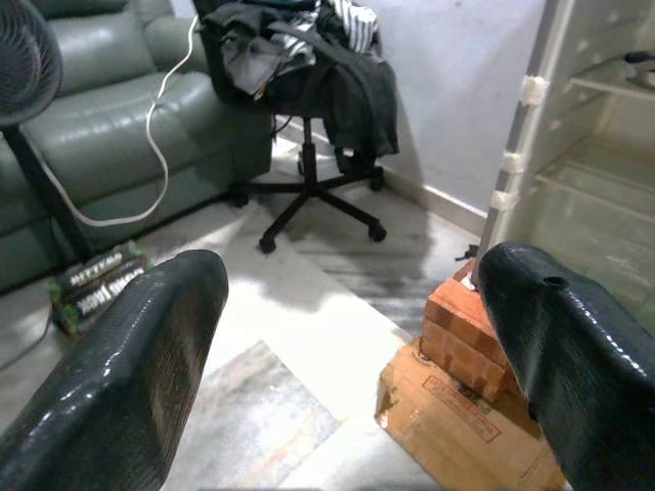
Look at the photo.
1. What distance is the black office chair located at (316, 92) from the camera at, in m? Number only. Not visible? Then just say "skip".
0.963
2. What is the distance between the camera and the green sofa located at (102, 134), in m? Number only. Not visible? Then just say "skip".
1.002
